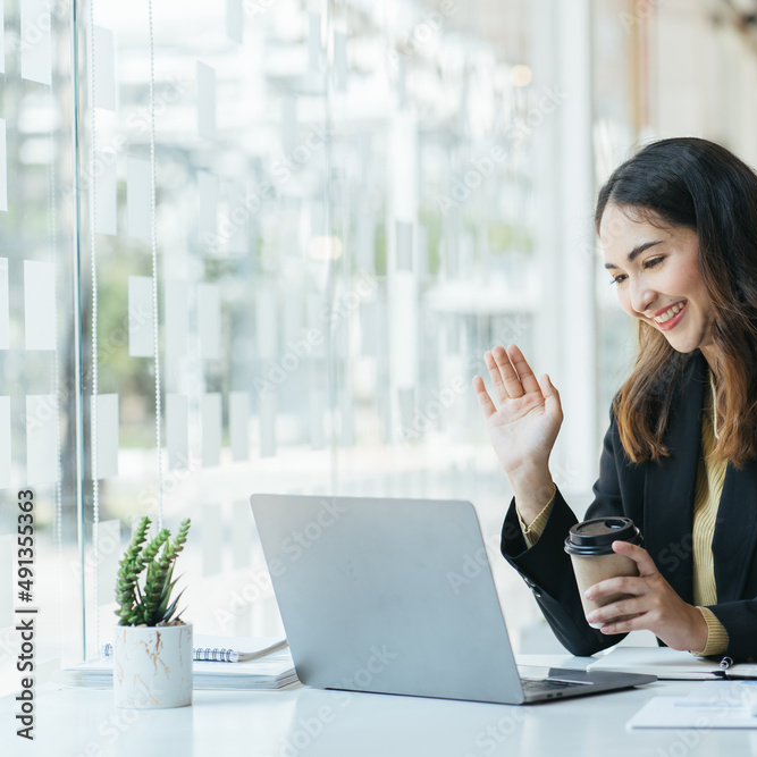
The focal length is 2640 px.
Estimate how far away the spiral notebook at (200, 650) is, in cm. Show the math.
Endpoints: (105, 644), (275, 650)
Physical size ~ 20.0 cm
Size in the image = sqrt((275 - 105)**2 + (650 - 644)**2) = 170 px
Depth = focal length * physical size / size in the image = 2640 * 20.0 / 170 = 310.6 cm
